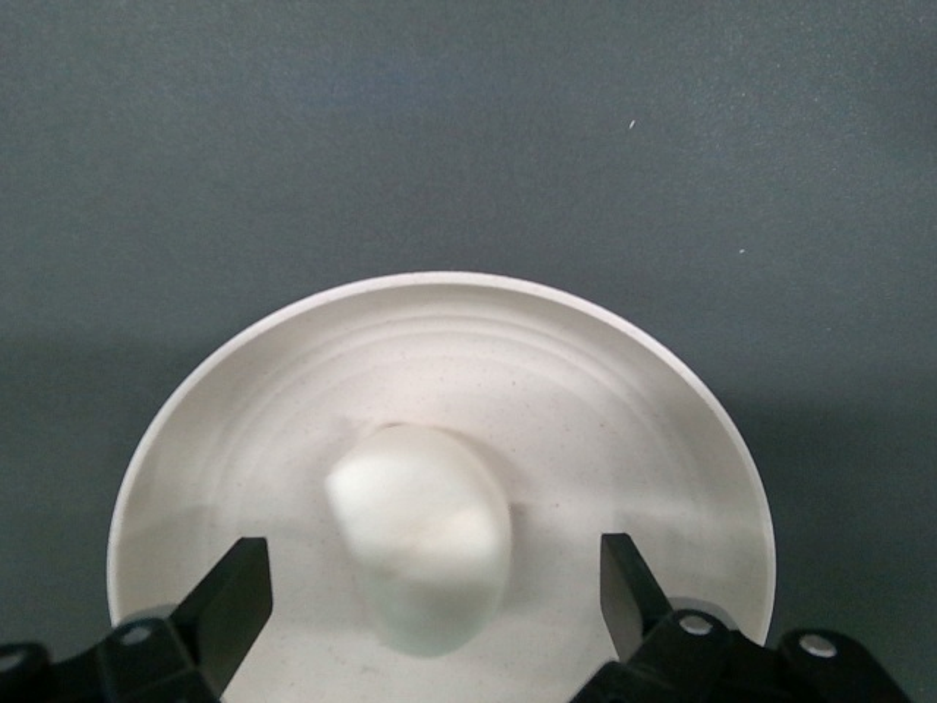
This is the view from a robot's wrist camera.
Is the bun's width under 4 cm? Reply YES or NO. Answer: NO
What's the 3D distance the bun @ (x=425, y=533) to the plate @ (x=441, y=293)? Answer in a sentence. Answer: As the crow flies, the bun to the plate is 7.8 cm.
How far from the camera would you say the plate is? Answer in a sentence. Answer: The depth of the plate is 16.3 cm.
